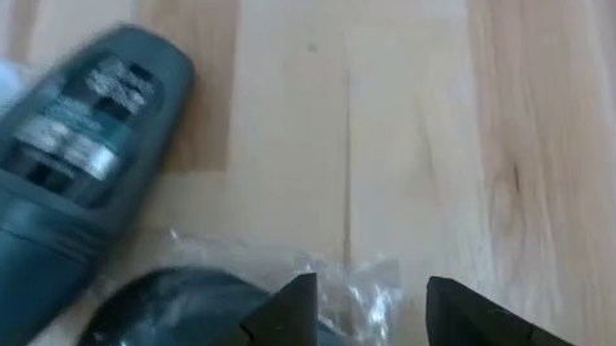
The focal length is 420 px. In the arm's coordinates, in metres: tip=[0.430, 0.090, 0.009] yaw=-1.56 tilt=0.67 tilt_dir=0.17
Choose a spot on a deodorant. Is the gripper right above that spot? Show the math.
Deodorant: pixel (49, 178)
Going straight down, the gripper lands at: (375, 298)
Offset right in the image: about -0.085 m
Offset up in the image: about 0.029 m
Image right, in the arm's axes = (cos(yaw), sin(yaw)) = (cos(-1.56), sin(-1.56)) = (0.011, -1.000)
Image up, in the arm's axes = (-sin(yaw), cos(yaw)) = (1.000, 0.011)
Move = offset right * image right + offset up * image up = -0.085 * (0.011, -1.000) + 0.029 * (1.000, 0.011) = (0.028, 0.085) m
Target = tip + move = (0.430, 0.090) + (0.028, 0.085) = (0.458, 0.175) m
Distance to move = sqrt(0.028^2 + 0.085^2) = 0.089 m
Lined up (within 0.02 m)? 0.089 >= 0.02, so no
